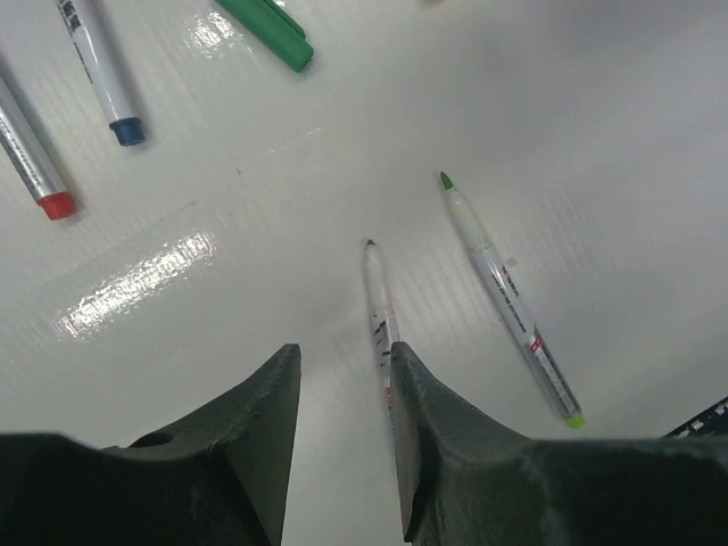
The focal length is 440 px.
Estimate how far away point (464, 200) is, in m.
0.183
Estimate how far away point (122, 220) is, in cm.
16.7
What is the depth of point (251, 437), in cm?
7.9
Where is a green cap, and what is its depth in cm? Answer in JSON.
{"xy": [274, 27], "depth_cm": 15.6}
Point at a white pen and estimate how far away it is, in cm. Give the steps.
Pixel: (125, 127)
Edge pixels: (88, 75), (116, 63)
Size in the image = sqrt((116 - 88)^2 + (75 - 63)^2) = 30 px
Actual size ≈ 1.0 cm
Depth = focal length * actual size / size in the image = 440 * 1.0 / 30 = 14.7 cm
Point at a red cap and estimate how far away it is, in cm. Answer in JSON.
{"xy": [59, 207], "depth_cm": 15.7}
